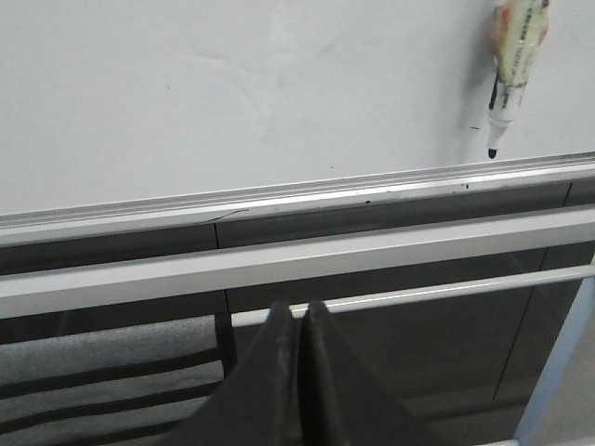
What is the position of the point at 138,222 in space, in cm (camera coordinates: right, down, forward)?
(-9.1, 1.0, 26.1)

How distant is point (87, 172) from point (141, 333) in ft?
0.42

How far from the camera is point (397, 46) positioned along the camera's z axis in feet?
0.77

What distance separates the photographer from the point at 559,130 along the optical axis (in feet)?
0.92

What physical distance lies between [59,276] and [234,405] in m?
0.25

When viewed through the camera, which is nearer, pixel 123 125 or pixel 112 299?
pixel 123 125

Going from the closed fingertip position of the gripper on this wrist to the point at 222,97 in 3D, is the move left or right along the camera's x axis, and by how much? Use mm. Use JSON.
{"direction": "left", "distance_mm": 38}

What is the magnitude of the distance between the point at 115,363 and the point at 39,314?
6.2 centimetres

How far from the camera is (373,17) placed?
223 millimetres

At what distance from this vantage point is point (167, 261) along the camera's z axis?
293 mm

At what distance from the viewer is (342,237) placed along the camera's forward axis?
0.31 metres

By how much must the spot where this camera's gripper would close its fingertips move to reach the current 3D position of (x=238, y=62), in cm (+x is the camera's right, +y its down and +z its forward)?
(-2.9, -10.3, 10.9)

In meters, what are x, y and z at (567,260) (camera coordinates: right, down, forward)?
(0.208, 0.043, 0.358)

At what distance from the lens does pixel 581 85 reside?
265 millimetres

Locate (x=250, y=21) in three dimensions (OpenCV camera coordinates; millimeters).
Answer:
(-22, -86, 216)

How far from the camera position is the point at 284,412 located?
6.9cm

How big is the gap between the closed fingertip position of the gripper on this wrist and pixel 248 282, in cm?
19.1

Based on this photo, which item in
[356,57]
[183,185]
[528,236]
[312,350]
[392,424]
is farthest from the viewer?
[528,236]

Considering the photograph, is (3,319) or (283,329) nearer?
(283,329)

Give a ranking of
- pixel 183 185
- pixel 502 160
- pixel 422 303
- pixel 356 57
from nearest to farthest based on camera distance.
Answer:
1. pixel 356 57
2. pixel 183 185
3. pixel 502 160
4. pixel 422 303

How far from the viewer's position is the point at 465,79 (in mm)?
250

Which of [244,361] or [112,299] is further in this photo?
[112,299]

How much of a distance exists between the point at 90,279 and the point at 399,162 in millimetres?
201

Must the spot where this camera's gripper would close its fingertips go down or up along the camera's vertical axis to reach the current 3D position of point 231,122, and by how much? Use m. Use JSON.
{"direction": "up", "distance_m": 0.077}

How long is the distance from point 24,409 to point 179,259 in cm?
17.1

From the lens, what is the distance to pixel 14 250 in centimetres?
26.8
